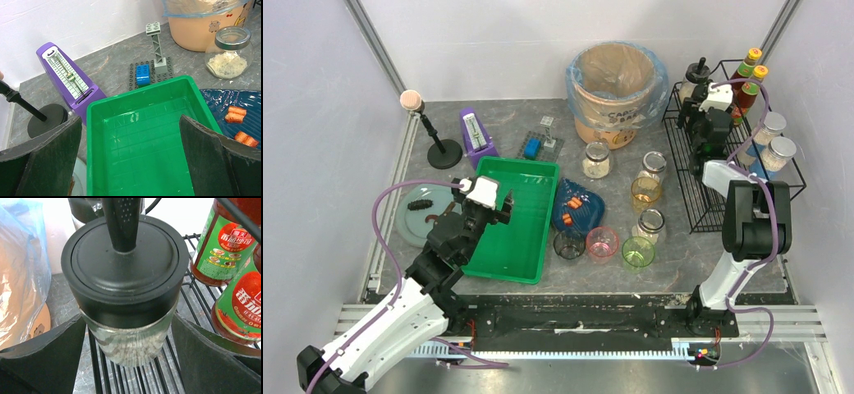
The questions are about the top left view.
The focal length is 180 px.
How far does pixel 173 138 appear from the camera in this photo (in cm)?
36.9

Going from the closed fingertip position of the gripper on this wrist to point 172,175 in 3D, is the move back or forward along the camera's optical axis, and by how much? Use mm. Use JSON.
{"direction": "forward", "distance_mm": 177}

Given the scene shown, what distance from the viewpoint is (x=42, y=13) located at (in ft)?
1.724

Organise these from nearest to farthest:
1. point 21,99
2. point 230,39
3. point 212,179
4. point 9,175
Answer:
point 9,175 → point 212,179 → point 230,39 → point 21,99

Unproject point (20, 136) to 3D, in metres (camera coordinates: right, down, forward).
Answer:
(-0.308, 0.108, 0.492)

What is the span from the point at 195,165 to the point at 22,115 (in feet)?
1.862

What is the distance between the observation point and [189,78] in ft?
1.251

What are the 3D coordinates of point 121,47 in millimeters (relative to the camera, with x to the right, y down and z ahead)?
(-29, -181, 628)

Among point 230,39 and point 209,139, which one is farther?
point 230,39

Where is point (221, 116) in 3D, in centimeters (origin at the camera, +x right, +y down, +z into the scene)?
(18.9, 3.8, 35.8)

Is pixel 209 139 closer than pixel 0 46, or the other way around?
pixel 209 139

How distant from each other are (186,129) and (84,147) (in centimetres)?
33.7

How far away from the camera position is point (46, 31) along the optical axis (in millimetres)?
566

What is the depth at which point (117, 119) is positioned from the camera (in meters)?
0.437

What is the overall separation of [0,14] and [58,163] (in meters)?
0.583

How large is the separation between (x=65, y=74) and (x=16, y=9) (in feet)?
0.987

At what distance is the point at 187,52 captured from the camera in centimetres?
52.2

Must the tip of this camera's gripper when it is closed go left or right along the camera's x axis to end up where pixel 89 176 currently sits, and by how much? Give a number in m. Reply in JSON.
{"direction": "left", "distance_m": 0.072}

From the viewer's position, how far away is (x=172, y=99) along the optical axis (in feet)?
1.398

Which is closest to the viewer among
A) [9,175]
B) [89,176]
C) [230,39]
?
[9,175]

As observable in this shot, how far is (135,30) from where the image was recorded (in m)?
0.648

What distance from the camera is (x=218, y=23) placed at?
0.418 meters

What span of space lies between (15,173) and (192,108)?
0.379 metres

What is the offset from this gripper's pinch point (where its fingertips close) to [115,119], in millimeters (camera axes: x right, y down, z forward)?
(-38, 34, 289)

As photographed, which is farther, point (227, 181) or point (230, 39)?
point (230, 39)

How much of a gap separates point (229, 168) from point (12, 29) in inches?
25.72

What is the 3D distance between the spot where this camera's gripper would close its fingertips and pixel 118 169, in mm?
248
